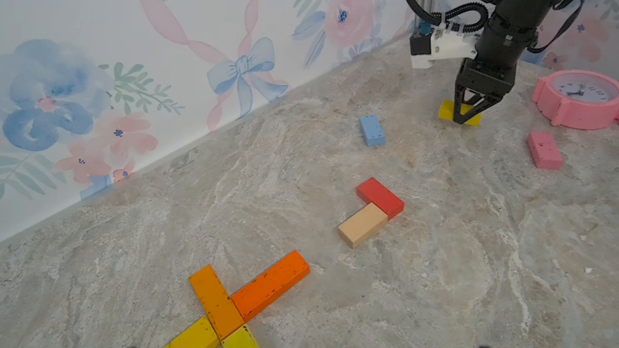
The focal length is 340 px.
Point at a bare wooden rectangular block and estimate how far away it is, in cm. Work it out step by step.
Pixel: (368, 221)
Endpoints: (343, 239), (381, 210)
Span in the image = sqrt((381 - 343)^2 + (239 - 210)^2) = 48 px
Physical span: about 6.1 cm
Distance from the camera = focal length * physical span / span in the image = 340 * 6.1 / 48 = 43.2 cm
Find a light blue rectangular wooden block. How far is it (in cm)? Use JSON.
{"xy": [374, 137], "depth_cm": 53.8}
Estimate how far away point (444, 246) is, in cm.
40.3
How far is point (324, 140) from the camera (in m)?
0.57
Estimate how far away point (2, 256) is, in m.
0.47
